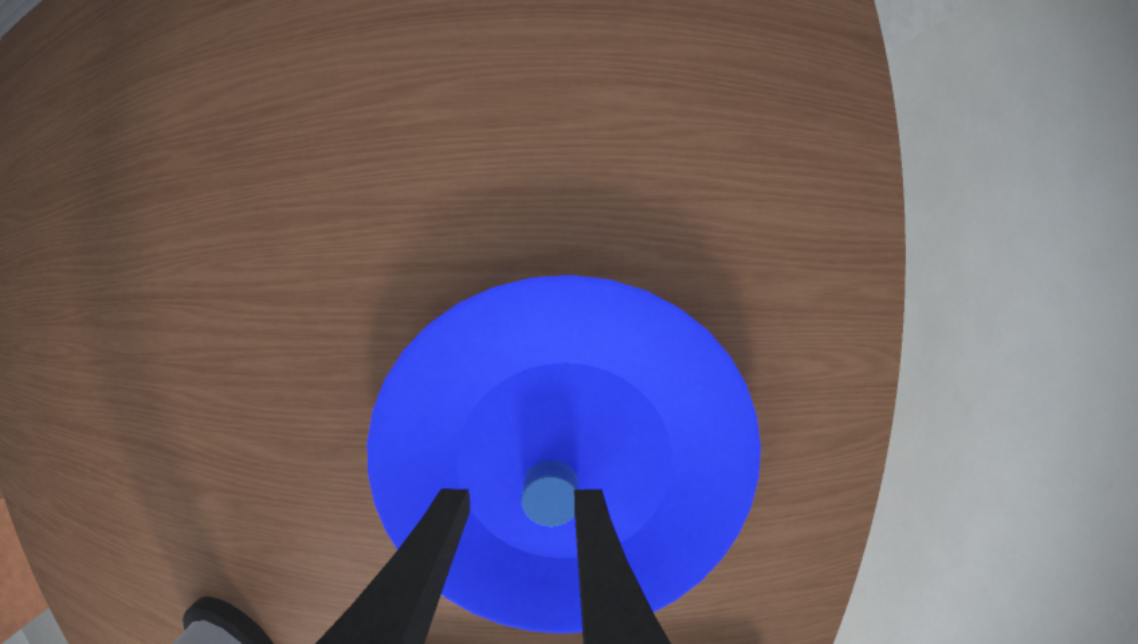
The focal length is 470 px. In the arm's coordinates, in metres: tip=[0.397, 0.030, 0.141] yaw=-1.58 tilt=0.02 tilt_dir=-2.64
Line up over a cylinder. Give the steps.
Cylinder: at (549, 493)
Going straight down, the gripper lands at: (538, 383)
Gap right in the picture ≈ 0.004 m
Gap up in the picture ≈ -0.050 m
Picture right, in the arm's axes = (cos(yaw), sin(yaw)) = (cos(-1.58), sin(-1.58)) = (-0.009, -1.000)
Picture up, in the arm's axes = (-sin(yaw), cos(yaw)) = (1.000, -0.009)
Move = gap right * picture right + gap up * picture up = 0.004 * (-0.009, -1.000) + (-0.050) * (1.000, -0.009) = (-0.050, -0.004) m
Goal = tip + move = (0.397, 0.030) + (-0.050, -0.004) = (0.347, 0.026) m
Length of the move = sqrt((-0.050)^2 + (-0.004)^2) = 0.050 m
Lined up before moving (within 0.02 m)? 0.050 >= 0.02, so no
